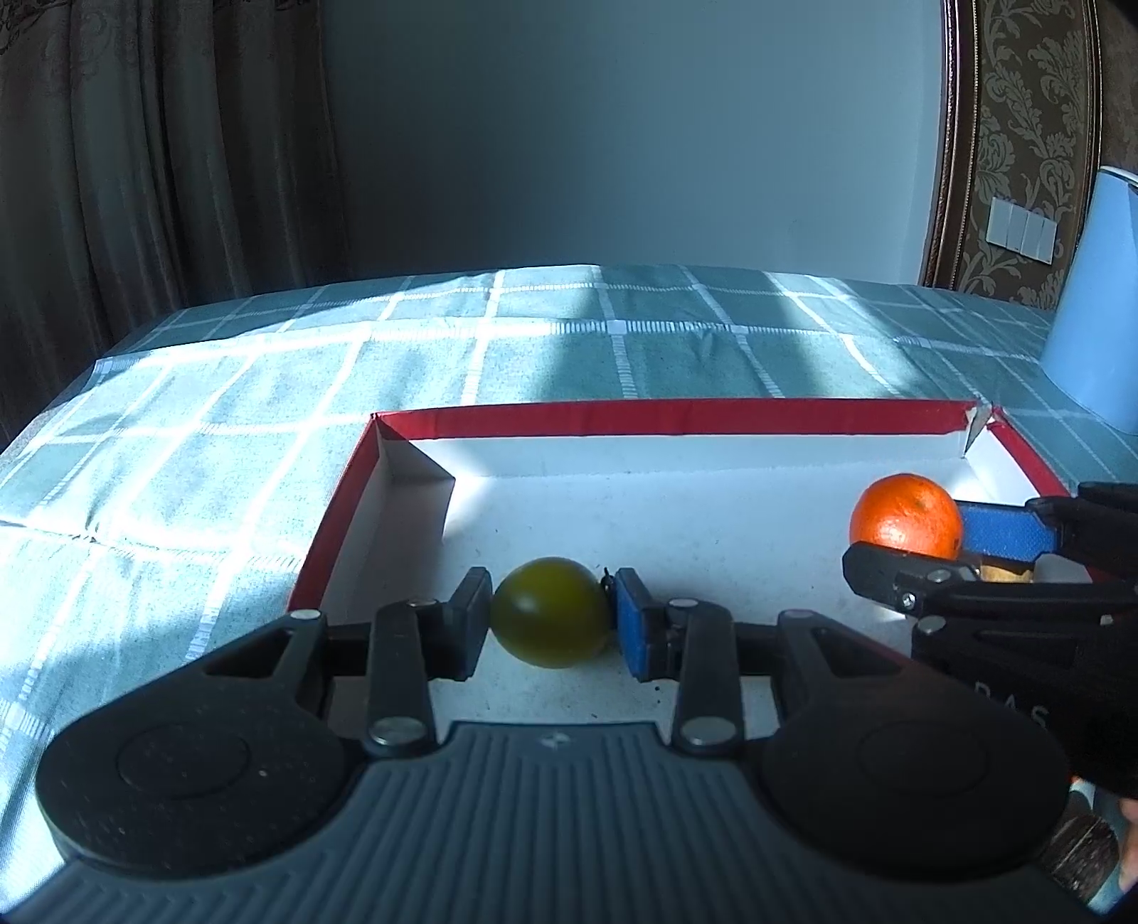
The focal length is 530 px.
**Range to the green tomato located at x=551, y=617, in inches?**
Close to 5.3 in.

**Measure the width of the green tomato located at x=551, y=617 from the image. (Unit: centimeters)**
Looks like 3.2 cm.

